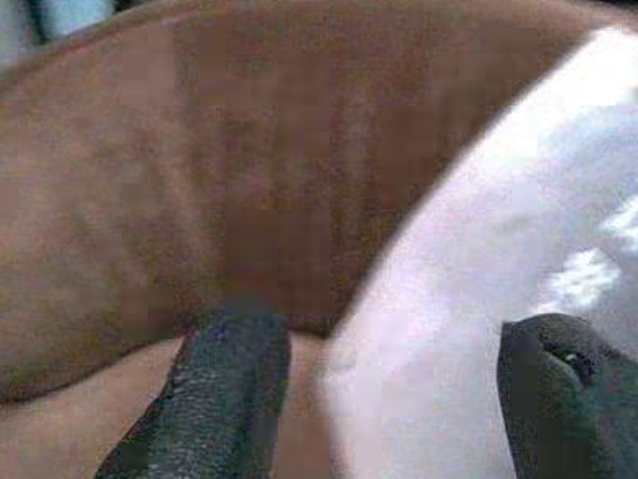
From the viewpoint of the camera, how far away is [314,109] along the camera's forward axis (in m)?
0.675

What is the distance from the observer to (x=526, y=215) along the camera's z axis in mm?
429

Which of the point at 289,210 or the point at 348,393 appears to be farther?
the point at 289,210

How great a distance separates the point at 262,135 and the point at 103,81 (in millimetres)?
169

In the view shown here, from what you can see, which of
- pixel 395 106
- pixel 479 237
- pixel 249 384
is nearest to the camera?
pixel 249 384

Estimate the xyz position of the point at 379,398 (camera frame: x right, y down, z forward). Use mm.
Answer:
(45, 120, 490)

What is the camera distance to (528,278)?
418 millimetres

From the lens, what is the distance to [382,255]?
0.679 metres

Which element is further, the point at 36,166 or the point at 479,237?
the point at 36,166

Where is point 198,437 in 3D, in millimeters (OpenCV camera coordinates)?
(-12, 20, 64)

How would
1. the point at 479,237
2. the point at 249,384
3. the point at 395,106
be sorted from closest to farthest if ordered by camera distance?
the point at 249,384, the point at 479,237, the point at 395,106

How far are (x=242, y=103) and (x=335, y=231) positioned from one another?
163mm

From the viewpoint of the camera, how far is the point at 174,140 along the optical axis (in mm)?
703

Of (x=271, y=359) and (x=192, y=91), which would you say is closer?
(x=271, y=359)

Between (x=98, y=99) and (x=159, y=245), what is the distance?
16.2cm

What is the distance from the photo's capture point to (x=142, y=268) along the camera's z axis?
72.5cm

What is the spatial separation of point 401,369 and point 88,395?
36.0cm

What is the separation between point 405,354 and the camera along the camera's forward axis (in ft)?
1.562

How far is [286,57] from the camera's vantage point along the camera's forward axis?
68.3 centimetres

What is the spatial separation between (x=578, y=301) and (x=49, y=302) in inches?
20.34

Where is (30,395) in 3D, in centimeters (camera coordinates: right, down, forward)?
(-30.7, 16.6, 69.4)

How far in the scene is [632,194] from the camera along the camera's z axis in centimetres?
38.9

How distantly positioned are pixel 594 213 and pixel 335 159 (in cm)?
32.1
